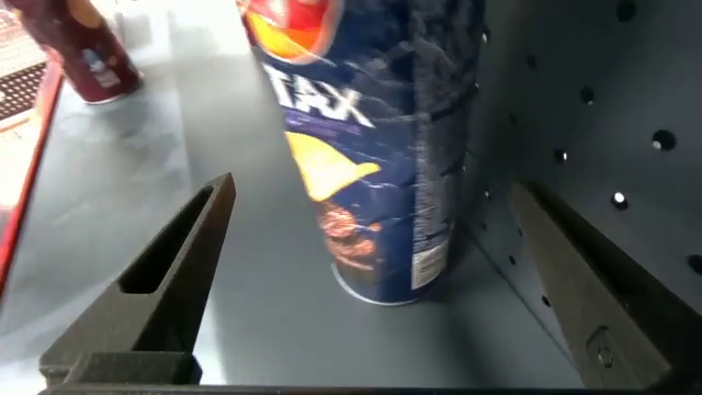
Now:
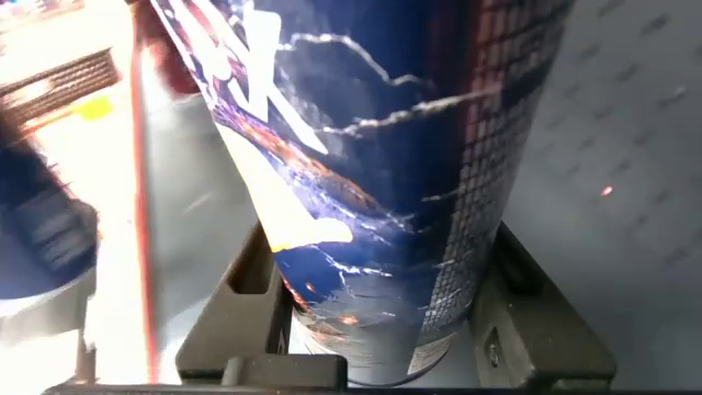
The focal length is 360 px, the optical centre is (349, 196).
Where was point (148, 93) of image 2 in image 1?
[66, 96]
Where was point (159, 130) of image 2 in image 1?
[65, 132]
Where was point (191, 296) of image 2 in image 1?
[41, 301]
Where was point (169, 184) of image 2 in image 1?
[57, 186]
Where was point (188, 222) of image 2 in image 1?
[63, 224]
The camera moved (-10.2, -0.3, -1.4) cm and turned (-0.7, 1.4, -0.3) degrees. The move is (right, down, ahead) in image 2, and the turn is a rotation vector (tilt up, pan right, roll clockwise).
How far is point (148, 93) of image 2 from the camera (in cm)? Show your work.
In image 1: (66, 96)
Lens distortion: small
Without the rotation = (66, 96) rotated by (0.7, -1.4, 0.3) degrees = (51, 88)
Disparity in x = 51 − 148 = -97 px
Pixels from centre = 51 − 349 = -298 px
Depth = (focal length × move right − pixels from centre × move ahead) ÷ disparity = (360 × (-10.2) − (-298) × (-1.4)) ÷ (-97) = (-3672 − 417.2) ÷ (-97) = -4089.2 ÷ (-97) = 42.2 cm
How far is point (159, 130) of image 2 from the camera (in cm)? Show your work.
In image 1: (65, 132)
Lens distortion: small
Without the rotation = (65, 132) rotated by (0.7, -1.4, 0.3) degrees = (50, 125)
Disparity in x = 50 − 159 = -109 px
Pixels from centre = 50 − 349 = -299 px
Depth = (focal length × move right − pixels from centre × move ahead) ÷ disparity = (360 × (-10.2) − (-299) × (-1.4)) ÷ (-109) = (-3672 − 418.6) ÷ (-109) = -4090.6 ÷ (-109) = 37.5 cm
